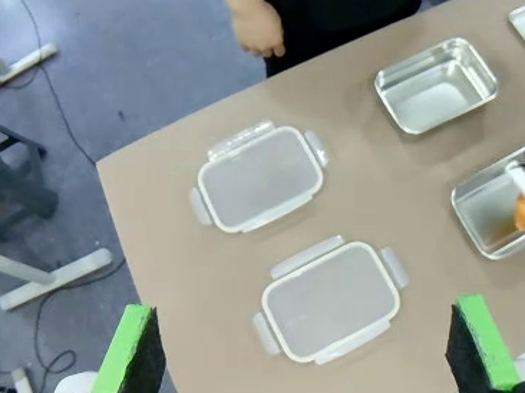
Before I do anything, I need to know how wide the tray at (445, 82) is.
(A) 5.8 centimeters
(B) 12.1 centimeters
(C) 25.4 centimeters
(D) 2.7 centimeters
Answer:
(B) 12.1 centimeters
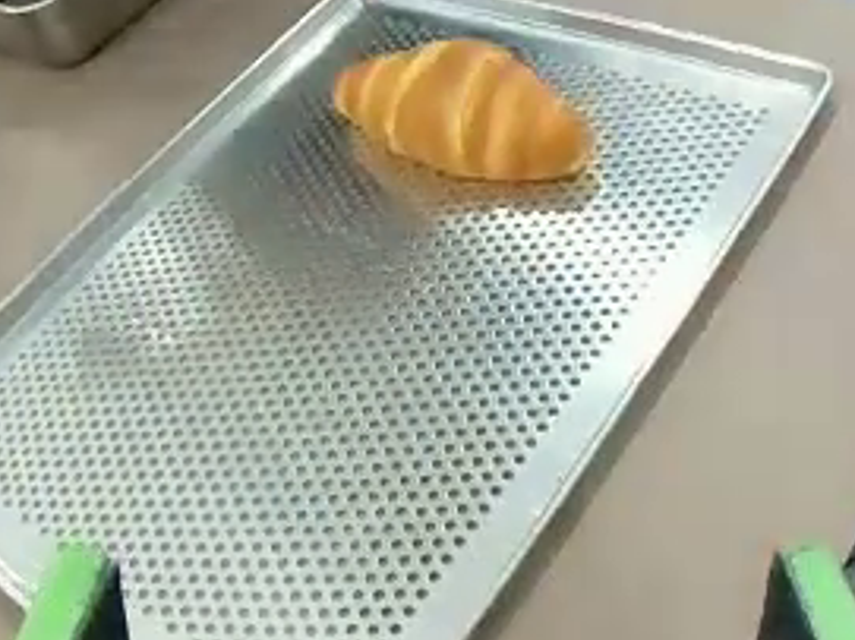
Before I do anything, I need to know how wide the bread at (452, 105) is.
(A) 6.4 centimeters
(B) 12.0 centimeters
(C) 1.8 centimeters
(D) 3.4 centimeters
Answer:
(A) 6.4 centimeters
